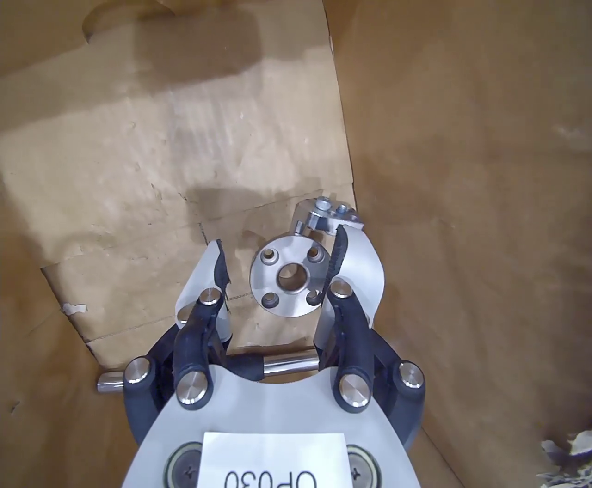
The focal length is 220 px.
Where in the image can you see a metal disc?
[288, 278]

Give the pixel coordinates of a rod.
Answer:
(288,362)

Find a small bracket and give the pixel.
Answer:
(331, 214)

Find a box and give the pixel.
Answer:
(463, 184)

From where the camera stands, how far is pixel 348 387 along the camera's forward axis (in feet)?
0.235
